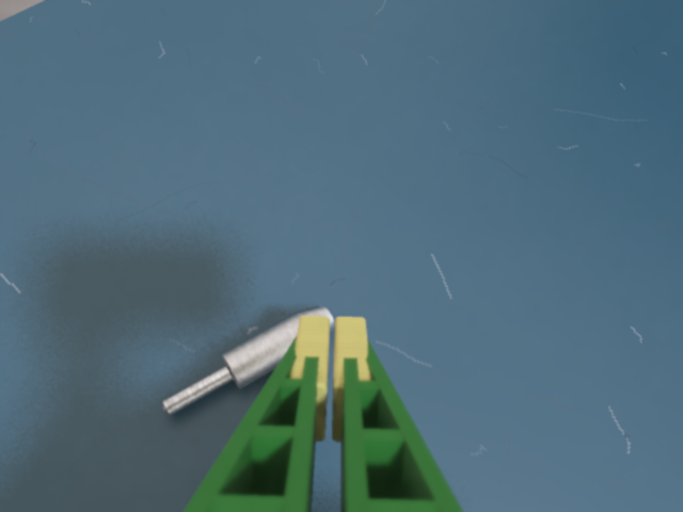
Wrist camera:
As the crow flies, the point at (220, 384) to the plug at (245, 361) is 0.9 centimeters.
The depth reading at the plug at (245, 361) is 14.0 centimeters.
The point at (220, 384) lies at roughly 14.0 centimeters from the camera.
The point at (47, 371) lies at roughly 14.3 centimeters from the camera.
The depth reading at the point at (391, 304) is 16.2 centimeters.
